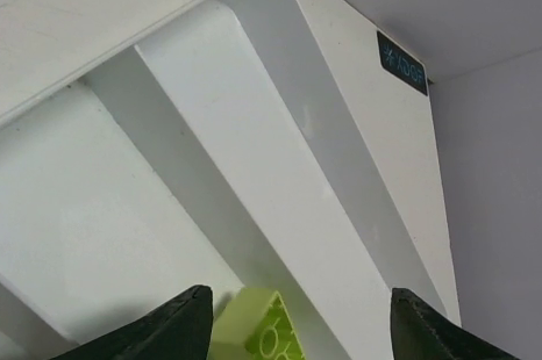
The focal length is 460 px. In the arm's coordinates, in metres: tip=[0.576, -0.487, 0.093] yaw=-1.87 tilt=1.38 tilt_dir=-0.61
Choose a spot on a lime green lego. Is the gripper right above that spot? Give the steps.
Lime green lego: pixel (256, 346)
Going straight down, the gripper lands at: (174, 314)
Gap right in the picture ≈ 0.015 m
Gap up in the picture ≈ -0.012 m
Picture right, in the arm's axes = (cos(yaw), sin(yaw)) = (cos(-1.87), sin(-1.87)) = (-0.295, -0.956)
Picture up, in the arm's axes = (-sin(yaw), cos(yaw)) = (0.956, -0.295)
Move = gap right × picture right + gap up × picture up = 0.015 × (-0.295, -0.956) + (-0.012) × (0.956, -0.295) = (-0.016, -0.011) m
New position = tip + move = (0.576, -0.487) + (-0.016, -0.011) = (0.560, -0.498) m
Length of the move = √((-0.016)² + (-0.011)²) = 0.019 m
Lined up (within 0.02 m)? 0.019 < 0.02, so yes
